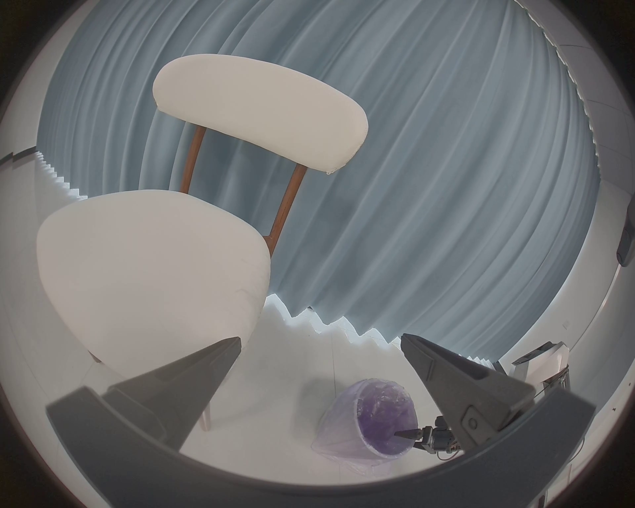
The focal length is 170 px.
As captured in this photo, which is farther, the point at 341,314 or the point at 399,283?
the point at 341,314

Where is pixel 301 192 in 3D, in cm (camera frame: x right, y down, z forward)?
(-4.9, -18.7, 50.5)

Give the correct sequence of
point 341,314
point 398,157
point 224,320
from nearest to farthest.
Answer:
point 224,320
point 398,157
point 341,314

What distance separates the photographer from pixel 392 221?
572mm

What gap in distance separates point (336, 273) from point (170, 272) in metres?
0.622

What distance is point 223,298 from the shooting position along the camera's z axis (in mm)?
191

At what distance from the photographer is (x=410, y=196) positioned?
20.72 inches

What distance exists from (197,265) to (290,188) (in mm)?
284

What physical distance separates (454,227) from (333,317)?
64.5 cm

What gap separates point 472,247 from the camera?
0.611 meters

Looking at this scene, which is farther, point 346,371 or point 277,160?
point 346,371

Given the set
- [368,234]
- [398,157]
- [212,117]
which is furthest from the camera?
[368,234]

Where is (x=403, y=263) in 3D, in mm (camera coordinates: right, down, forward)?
(374, 41, 691)

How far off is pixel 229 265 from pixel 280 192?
0.405 m

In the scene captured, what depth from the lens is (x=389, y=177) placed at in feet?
1.782

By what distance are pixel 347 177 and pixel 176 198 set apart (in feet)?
1.626

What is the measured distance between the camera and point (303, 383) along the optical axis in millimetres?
534

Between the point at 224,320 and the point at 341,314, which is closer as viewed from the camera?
the point at 224,320

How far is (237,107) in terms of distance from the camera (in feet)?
0.821

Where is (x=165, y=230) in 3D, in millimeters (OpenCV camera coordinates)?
(-246, -38, 219)

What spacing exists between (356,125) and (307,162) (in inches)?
4.55

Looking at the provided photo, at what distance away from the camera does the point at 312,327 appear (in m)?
0.791

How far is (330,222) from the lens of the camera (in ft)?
1.997
